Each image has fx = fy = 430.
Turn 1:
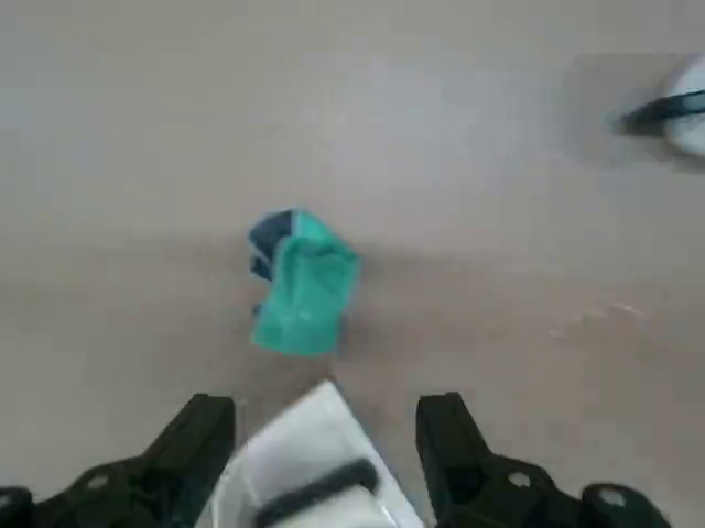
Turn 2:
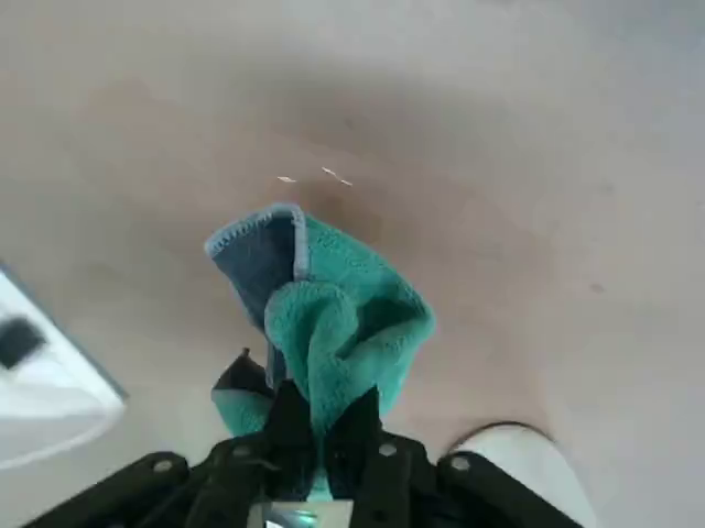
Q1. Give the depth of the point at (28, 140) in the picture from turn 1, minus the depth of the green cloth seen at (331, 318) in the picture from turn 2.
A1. 26.7 cm

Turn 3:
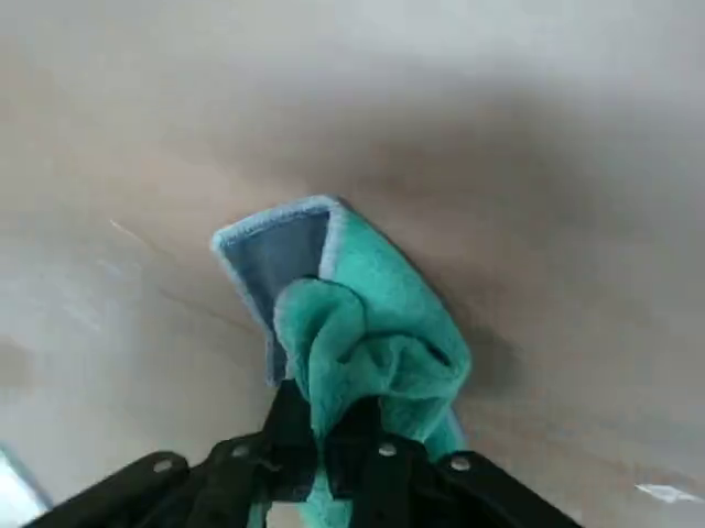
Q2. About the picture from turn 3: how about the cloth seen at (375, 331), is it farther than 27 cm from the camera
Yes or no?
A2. no

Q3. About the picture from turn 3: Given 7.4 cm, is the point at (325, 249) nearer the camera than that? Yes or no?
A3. no

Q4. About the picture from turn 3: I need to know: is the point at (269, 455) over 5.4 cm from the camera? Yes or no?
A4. yes

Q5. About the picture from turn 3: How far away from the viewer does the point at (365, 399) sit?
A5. approximately 12.8 cm

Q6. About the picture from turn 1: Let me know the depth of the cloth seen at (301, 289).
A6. approximately 37.3 cm

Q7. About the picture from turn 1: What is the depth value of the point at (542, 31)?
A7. approximately 36.4 cm

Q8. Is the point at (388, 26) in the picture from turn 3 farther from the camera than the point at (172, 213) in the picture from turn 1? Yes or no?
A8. no

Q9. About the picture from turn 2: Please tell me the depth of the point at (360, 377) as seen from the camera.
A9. approximately 12.9 cm

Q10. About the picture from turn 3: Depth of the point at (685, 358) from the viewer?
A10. approximately 14.4 cm

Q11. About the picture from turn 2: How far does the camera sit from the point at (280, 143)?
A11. approximately 29.3 cm

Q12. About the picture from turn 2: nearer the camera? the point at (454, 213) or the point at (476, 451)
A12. the point at (454, 213)

